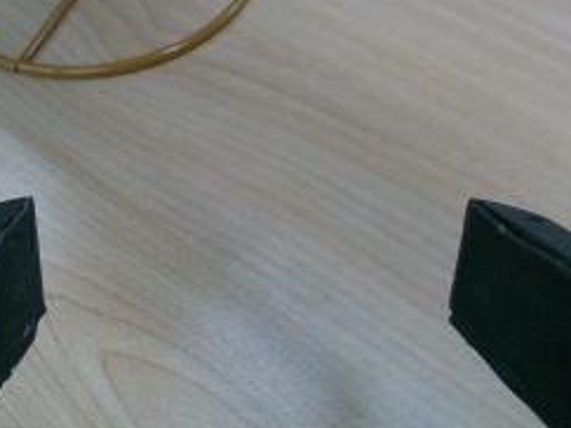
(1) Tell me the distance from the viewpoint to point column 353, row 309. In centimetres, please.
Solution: The camera is 16.6 cm from point column 353, row 309.
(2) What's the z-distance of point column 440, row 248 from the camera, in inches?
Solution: About 7.1 in from the camera.
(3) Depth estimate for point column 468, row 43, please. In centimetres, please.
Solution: 22.7 cm or so.
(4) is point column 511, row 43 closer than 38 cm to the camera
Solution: yes
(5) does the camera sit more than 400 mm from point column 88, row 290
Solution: no
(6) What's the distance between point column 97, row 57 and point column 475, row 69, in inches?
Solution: Looks like 6.2 in.
